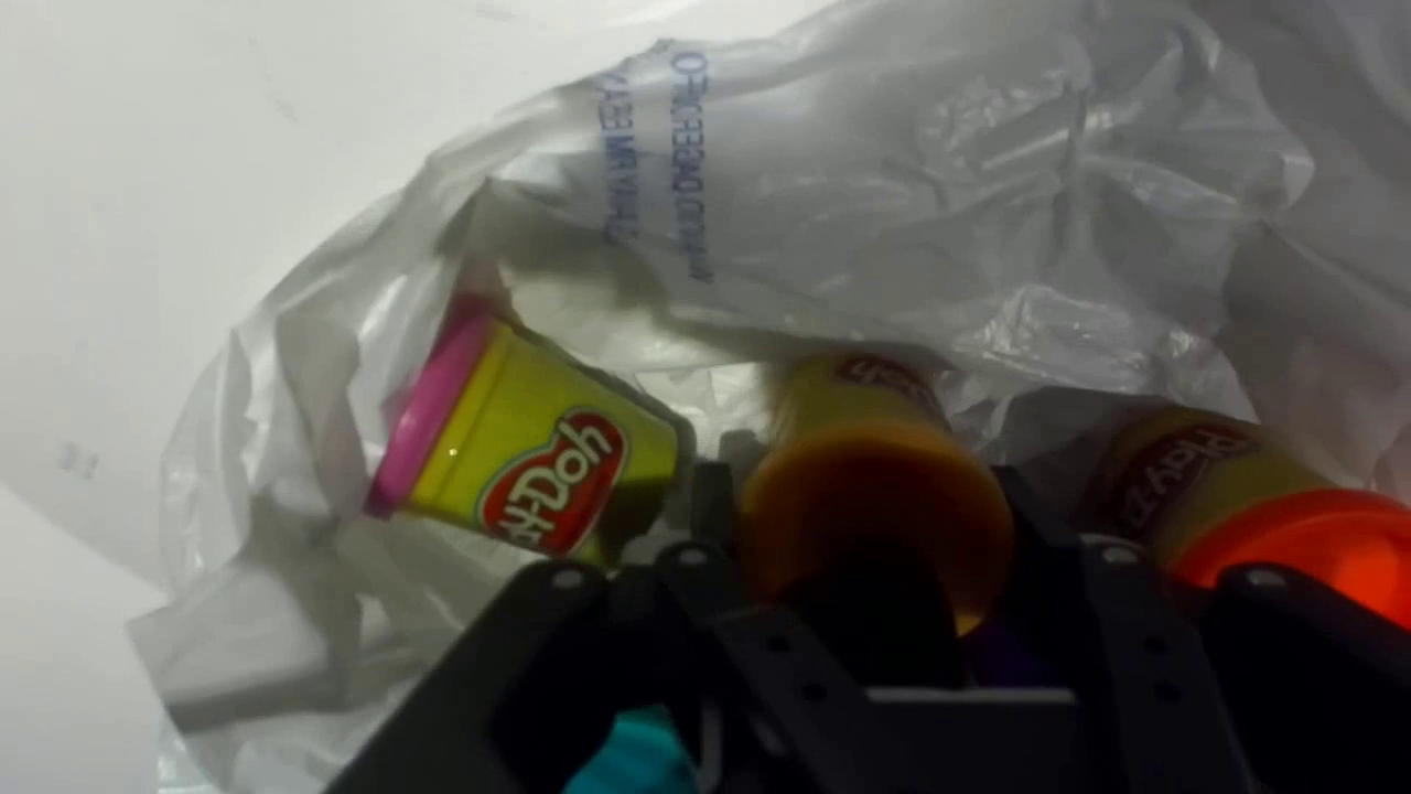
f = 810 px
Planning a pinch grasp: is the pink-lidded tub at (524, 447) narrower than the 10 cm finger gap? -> yes
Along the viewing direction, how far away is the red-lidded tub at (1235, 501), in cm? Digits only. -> 15.4
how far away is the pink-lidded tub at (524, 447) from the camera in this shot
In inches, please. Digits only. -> 6.2
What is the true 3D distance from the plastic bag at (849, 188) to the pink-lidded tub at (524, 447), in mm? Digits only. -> 78
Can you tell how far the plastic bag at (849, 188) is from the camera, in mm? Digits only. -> 147
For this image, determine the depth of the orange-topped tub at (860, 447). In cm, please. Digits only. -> 13.9
